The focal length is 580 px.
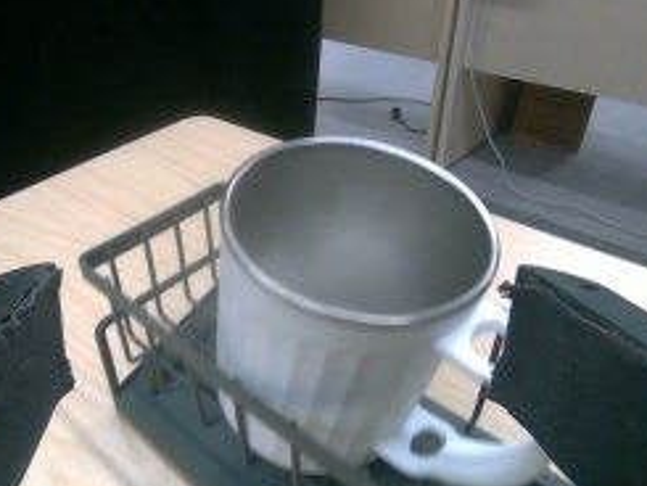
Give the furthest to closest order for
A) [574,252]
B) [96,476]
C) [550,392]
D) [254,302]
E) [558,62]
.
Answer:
1. [558,62]
2. [574,252]
3. [96,476]
4. [254,302]
5. [550,392]

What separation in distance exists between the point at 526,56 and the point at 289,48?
64.4 cm

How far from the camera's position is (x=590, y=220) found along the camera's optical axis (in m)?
1.684

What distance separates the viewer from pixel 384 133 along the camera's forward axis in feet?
6.909

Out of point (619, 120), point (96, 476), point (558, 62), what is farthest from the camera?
point (619, 120)

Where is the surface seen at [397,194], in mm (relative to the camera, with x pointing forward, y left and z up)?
(222, -26, 18)

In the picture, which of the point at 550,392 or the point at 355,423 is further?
the point at 355,423

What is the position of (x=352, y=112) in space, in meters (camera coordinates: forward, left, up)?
(2.265, -0.102, 0.502)

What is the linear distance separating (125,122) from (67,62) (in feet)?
0.594

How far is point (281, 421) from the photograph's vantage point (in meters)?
0.181

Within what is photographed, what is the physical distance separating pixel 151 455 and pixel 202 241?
191 mm

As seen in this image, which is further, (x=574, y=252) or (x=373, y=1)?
(x=373, y=1)

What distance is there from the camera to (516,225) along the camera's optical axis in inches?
18.26

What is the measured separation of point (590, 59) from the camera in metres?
1.499

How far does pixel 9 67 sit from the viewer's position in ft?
2.592

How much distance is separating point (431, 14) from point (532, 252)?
54.89 inches

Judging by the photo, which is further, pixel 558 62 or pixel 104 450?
pixel 558 62

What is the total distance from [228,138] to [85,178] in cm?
14.9

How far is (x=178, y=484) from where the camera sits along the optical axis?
0.269 meters

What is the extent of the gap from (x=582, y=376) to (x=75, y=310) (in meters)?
0.345

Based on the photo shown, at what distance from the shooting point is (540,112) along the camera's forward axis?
1982 millimetres

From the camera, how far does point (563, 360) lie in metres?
0.091

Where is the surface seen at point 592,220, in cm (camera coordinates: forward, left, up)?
(168.5, -71.4, 5.9)
